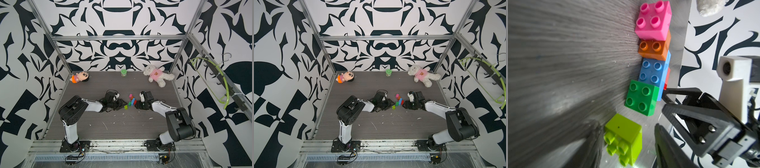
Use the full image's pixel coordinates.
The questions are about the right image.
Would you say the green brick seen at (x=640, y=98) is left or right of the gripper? right
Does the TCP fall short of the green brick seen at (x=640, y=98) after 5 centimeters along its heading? Nope.
